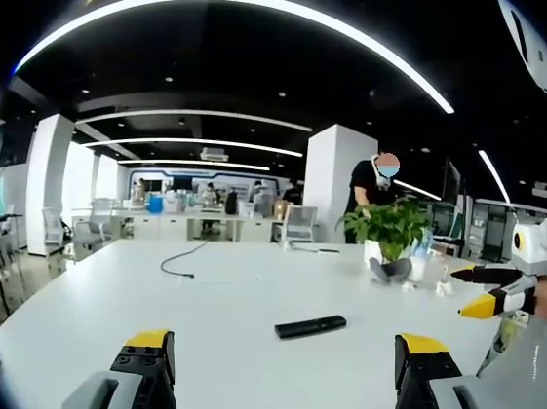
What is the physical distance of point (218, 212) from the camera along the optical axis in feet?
11.038

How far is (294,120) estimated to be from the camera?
135.07 inches

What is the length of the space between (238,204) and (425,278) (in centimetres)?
329.8

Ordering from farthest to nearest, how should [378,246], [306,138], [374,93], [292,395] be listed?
[306,138]
[374,93]
[378,246]
[292,395]

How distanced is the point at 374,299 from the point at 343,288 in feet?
0.367

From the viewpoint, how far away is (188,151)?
4914 millimetres

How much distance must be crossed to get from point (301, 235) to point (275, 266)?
203.4 cm

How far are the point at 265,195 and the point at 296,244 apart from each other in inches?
97.39

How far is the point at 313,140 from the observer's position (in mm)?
3970

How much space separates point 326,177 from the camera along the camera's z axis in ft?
11.086

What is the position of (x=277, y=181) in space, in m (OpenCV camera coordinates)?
(0.091, -0.556, 4.994)

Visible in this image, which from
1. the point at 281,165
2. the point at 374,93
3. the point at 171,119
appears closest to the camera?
the point at 374,93

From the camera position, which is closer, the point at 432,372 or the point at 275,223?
the point at 432,372

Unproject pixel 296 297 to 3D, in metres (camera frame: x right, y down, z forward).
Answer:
(0.060, 0.243, 0.499)

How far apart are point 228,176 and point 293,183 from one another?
62.03 inches

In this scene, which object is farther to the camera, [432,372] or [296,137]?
[296,137]

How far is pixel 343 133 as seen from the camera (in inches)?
129.06

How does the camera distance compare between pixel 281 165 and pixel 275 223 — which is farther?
pixel 281 165

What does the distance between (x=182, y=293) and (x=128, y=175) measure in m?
5.811

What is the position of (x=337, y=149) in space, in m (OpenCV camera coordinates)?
(1.051, -0.944, 3.254)

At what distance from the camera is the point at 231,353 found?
0.259 metres

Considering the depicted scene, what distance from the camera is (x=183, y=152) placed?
4930 mm

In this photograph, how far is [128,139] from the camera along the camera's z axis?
3.858 m
